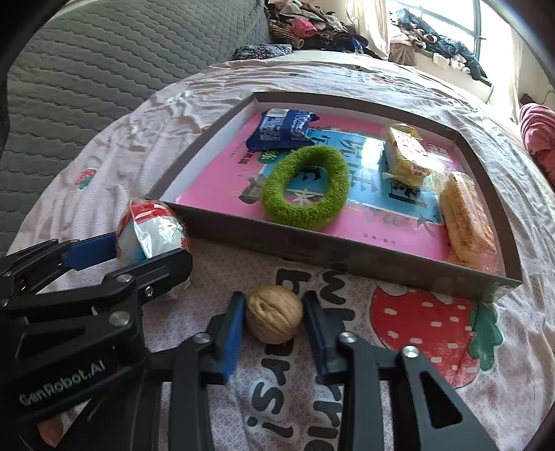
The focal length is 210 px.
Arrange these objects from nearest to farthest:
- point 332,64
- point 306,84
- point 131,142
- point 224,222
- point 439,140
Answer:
point 224,222
point 439,140
point 131,142
point 306,84
point 332,64

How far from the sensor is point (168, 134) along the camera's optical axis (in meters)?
0.267

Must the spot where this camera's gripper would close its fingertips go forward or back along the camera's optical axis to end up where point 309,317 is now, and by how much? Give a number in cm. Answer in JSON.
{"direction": "back", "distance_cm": 3.2}

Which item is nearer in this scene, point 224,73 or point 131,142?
point 131,142

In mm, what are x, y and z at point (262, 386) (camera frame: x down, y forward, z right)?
(76, 94, -7)

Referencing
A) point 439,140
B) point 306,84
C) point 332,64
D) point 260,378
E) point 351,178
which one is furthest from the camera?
point 332,64

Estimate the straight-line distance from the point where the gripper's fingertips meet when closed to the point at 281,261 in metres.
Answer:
0.026

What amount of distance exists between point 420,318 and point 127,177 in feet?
1.079

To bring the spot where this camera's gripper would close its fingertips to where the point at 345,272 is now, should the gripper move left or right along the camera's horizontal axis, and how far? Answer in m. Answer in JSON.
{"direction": "right", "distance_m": 0.043}

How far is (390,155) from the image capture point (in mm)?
170

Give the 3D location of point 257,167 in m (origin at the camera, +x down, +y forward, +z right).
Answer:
(-0.071, 0.192, -0.017)

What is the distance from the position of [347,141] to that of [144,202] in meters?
0.205

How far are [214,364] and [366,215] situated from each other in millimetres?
139

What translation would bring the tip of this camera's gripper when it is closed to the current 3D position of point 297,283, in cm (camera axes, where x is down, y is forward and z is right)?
(-1.1, 0.2, 1.3)

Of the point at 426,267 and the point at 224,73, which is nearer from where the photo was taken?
the point at 426,267

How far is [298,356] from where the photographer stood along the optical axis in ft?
0.344

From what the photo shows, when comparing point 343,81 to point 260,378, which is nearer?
point 260,378

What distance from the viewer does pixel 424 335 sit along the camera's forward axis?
3.85 inches

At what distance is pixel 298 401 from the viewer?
87 millimetres

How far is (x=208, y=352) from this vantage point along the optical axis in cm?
7.2

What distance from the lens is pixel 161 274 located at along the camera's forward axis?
0.089 metres

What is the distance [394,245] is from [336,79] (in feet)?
1.390

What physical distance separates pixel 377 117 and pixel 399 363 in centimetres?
28.3

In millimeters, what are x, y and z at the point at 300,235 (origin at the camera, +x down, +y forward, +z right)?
(-4, 116, 13)

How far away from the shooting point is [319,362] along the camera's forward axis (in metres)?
0.071

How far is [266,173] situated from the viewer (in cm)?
18.6

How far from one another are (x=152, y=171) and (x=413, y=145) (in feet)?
0.938
